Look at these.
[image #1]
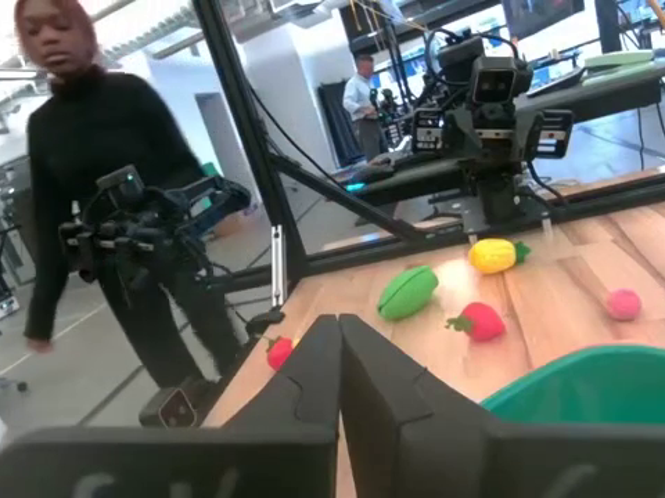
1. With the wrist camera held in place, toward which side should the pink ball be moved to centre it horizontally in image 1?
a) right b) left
b) left
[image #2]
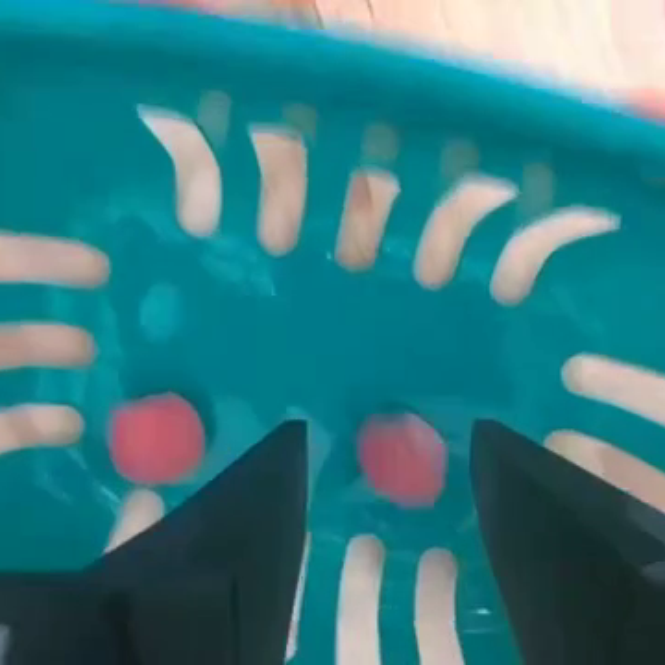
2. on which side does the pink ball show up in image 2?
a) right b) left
b) left
